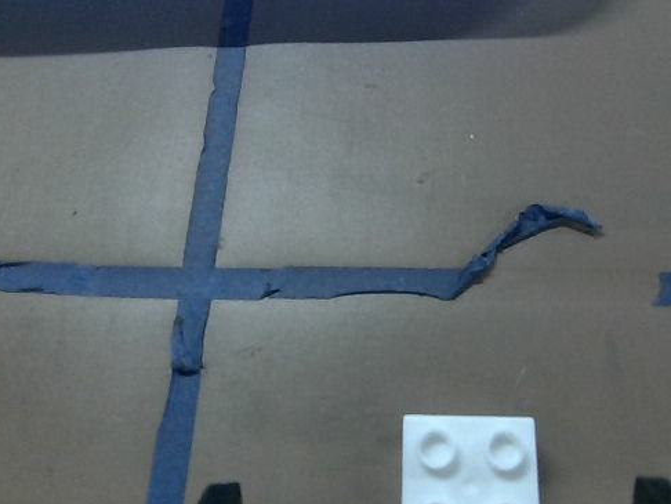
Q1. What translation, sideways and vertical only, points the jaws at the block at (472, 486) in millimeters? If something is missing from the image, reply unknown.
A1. right 8, up 8

